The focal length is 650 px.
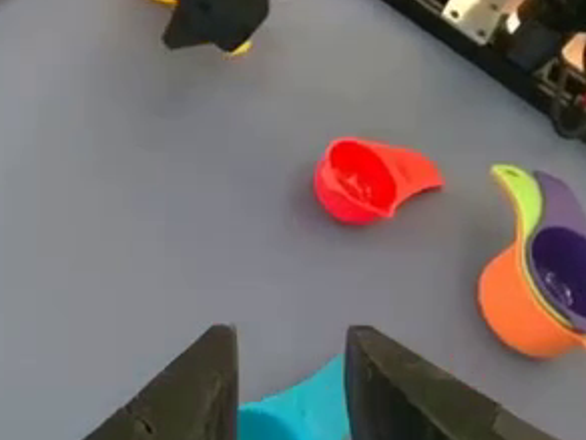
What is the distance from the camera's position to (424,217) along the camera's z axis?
50.4cm

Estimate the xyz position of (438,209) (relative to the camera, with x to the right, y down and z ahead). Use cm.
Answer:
(11.1, -0.7, 51.4)

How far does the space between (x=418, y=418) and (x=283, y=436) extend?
0.896 feet

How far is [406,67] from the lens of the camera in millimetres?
594

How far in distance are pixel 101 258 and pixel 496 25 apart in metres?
0.460

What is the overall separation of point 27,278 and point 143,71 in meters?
0.186

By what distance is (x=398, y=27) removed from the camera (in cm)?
62.4

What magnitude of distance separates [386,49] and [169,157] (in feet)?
0.844

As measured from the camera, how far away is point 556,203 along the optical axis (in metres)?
0.475

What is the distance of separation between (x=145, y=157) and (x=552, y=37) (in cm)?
39.6

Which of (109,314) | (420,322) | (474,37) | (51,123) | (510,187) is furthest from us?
(474,37)

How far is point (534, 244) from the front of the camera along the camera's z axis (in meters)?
0.449

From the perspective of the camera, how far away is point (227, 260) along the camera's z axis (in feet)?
1.351

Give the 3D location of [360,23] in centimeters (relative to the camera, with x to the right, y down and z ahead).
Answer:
(5.9, -17.8, 60.1)

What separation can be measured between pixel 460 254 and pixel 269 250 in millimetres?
156

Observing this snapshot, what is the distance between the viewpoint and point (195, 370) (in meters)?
0.084

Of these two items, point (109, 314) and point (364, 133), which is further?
point (364, 133)

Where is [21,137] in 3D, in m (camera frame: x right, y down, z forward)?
(-0.171, -0.052, 0.395)

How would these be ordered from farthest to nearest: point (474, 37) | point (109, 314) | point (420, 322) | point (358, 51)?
point (474, 37), point (358, 51), point (420, 322), point (109, 314)

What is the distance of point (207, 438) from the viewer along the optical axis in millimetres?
67

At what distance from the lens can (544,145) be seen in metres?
0.618

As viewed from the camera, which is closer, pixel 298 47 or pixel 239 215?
pixel 239 215
